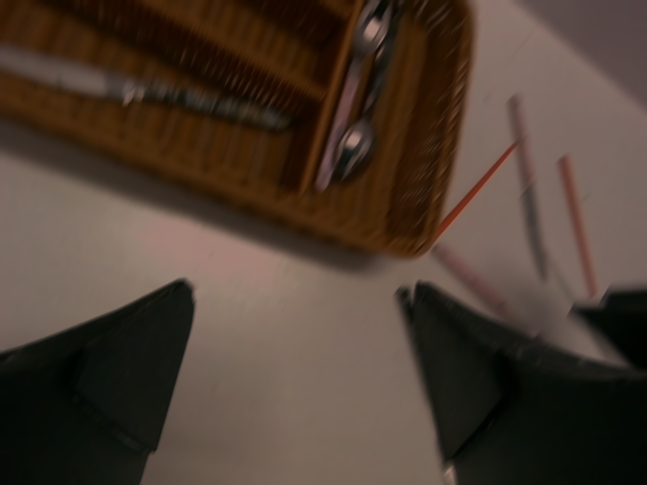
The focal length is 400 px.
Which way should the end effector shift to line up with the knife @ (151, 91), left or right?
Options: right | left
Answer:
left
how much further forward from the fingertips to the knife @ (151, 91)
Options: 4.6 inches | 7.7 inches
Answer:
7.7 inches
